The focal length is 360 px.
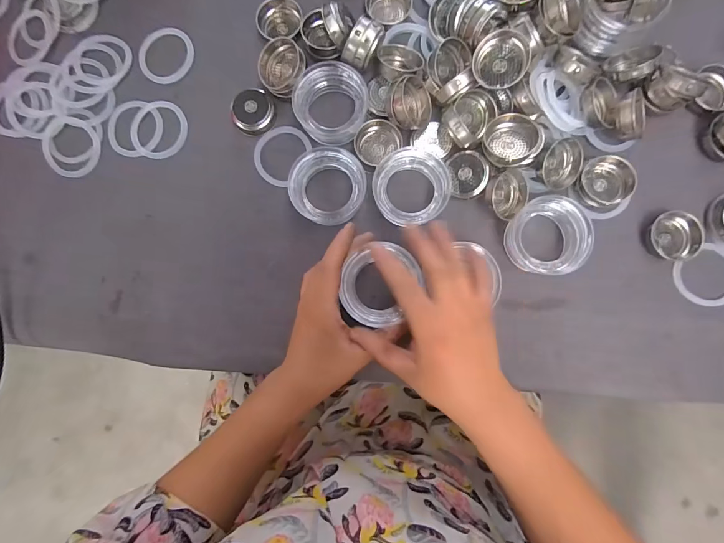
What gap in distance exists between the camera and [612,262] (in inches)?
13.13

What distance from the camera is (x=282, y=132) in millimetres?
356

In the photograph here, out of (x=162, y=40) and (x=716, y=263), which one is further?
(x=162, y=40)

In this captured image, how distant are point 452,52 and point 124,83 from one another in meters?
0.33

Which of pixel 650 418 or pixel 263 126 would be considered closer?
pixel 263 126

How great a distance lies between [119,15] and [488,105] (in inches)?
15.34

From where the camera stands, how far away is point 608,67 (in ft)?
1.15

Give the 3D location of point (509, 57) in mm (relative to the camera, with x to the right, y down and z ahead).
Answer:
(126, -184, 307)

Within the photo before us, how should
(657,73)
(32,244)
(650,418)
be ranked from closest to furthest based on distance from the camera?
(657,73), (32,244), (650,418)

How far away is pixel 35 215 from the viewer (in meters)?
0.36

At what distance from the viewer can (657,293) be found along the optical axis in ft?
1.08

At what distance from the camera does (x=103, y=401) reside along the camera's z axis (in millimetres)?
1084

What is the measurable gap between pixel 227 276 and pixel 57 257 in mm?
161

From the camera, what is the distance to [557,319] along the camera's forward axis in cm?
33.2

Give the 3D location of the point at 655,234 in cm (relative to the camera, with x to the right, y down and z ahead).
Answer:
(27.6, -3.5, 33.6)

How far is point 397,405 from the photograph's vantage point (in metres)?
0.45

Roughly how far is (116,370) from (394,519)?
1.11 metres

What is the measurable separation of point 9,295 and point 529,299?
0.50 metres

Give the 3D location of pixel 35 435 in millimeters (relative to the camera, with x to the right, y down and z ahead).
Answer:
(-942, 474, 1034)

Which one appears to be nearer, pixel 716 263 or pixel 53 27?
pixel 716 263

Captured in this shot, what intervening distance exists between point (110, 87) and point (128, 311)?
0.23m

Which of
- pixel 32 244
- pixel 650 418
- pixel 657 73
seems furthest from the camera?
pixel 650 418

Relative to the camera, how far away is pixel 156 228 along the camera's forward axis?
35.5cm
